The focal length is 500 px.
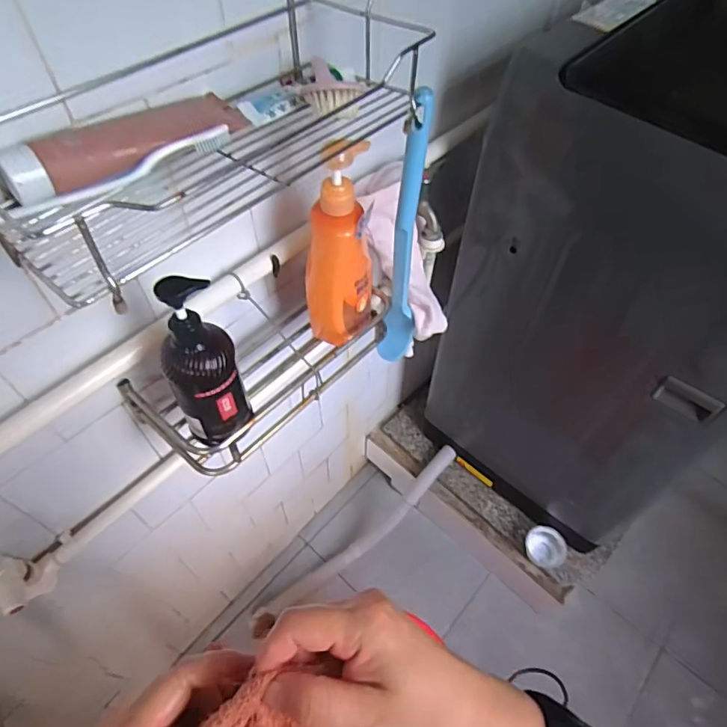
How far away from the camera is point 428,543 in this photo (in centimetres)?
128.3

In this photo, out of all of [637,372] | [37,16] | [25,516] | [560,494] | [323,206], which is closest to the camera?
[37,16]

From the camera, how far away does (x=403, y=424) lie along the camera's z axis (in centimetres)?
132.7

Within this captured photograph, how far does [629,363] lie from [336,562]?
86.7 centimetres

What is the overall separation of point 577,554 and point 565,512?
138mm

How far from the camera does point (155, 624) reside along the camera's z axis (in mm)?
942

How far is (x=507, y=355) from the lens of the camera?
0.943 m

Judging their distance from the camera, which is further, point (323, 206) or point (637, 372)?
point (637, 372)

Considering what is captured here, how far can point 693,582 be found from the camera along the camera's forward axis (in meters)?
1.290

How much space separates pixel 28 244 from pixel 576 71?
573 millimetres

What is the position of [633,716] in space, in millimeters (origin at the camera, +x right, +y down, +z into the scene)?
(616, 806, 1151)

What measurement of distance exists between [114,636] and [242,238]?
0.720 metres

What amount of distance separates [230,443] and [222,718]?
31.9 centimetres

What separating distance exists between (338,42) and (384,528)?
108.8 cm

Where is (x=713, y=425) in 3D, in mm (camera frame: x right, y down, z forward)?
(491, 87, 709)

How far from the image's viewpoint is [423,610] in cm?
124.6

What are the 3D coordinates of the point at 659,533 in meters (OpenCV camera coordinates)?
(0.764, 0.439, 1.304)

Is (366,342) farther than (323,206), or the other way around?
(366,342)

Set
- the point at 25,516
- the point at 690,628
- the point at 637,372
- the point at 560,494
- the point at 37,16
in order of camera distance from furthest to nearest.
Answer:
the point at 690,628 → the point at 560,494 → the point at 637,372 → the point at 25,516 → the point at 37,16

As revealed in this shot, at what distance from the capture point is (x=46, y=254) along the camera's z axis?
1.128ft

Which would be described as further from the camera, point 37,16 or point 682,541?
point 682,541

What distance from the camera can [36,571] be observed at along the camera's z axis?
1.944 feet

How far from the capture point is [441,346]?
3.416 ft
